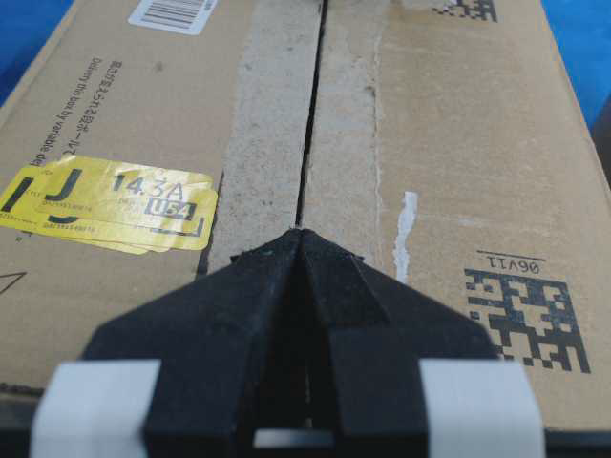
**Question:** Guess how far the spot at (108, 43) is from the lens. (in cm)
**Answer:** 25.0cm

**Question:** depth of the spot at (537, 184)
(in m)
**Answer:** 0.217m

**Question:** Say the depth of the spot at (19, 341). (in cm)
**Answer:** 17.2cm

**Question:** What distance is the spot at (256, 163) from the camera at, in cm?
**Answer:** 21.0cm

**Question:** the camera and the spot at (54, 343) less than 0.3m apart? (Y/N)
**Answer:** Y

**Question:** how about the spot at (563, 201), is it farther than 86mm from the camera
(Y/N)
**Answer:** Y

